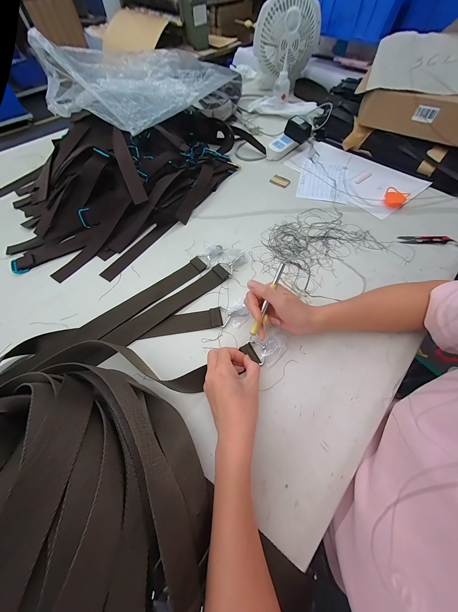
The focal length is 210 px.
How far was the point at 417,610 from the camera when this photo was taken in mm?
159

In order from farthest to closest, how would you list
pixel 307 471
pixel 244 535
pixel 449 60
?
pixel 449 60 → pixel 307 471 → pixel 244 535

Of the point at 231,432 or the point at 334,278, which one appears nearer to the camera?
the point at 231,432

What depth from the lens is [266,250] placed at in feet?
1.627

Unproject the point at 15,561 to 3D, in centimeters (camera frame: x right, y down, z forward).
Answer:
(-16.4, 19.6, 16.0)

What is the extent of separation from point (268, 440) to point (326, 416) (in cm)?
9.7

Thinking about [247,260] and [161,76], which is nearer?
[247,260]

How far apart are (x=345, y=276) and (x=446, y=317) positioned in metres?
0.185

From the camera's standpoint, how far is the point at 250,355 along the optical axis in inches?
14.24

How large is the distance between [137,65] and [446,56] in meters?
0.923

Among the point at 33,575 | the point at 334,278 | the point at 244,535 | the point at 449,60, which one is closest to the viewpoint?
the point at 33,575

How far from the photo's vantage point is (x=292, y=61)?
87.0 centimetres

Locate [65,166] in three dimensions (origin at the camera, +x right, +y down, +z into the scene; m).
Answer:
(-0.419, -0.357, 0.535)

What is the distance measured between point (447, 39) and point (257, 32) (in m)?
0.649

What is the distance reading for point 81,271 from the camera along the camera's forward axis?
1.560ft

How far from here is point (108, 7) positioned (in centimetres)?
122.7

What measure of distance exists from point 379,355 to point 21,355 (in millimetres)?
630

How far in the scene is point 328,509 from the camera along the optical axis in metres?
0.265

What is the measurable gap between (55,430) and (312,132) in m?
1.051

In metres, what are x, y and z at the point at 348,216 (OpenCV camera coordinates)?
(0.315, -0.234, 0.548)

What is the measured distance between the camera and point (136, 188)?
50.4 centimetres

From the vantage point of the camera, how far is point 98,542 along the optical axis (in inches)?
7.07
